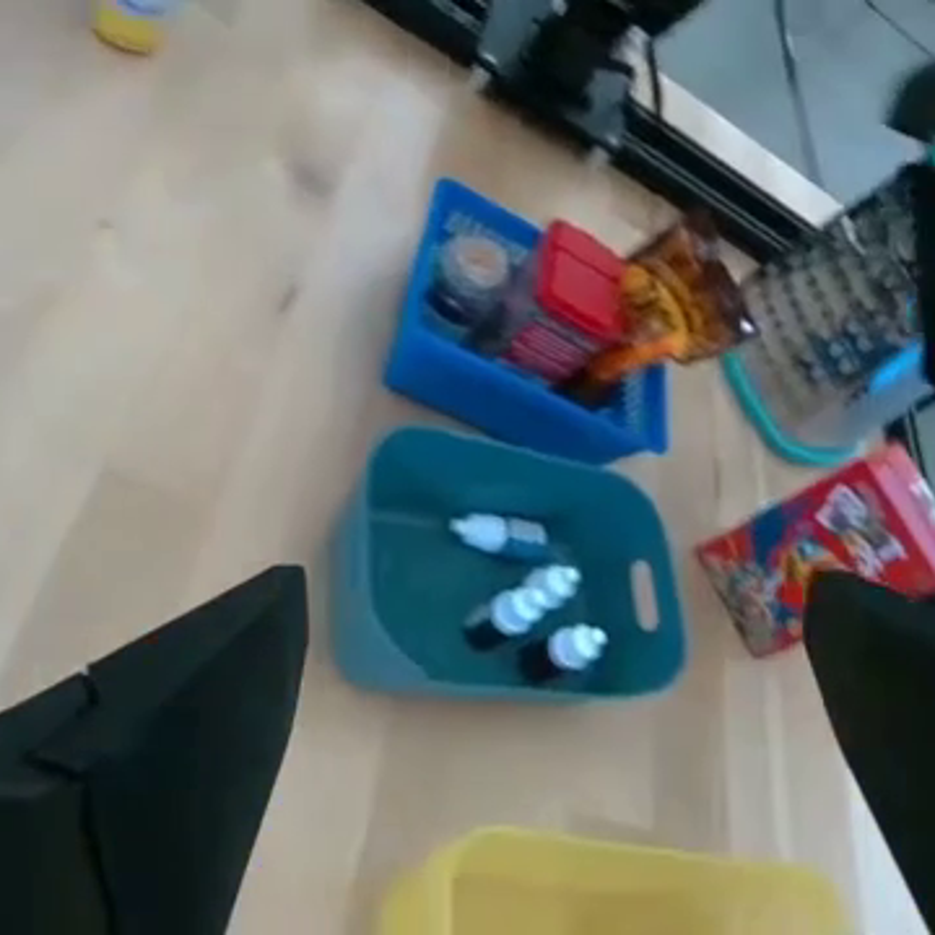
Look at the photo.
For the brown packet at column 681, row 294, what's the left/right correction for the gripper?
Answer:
Right 9.1 centimetres.
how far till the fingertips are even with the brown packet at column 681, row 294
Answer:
34.9 centimetres.
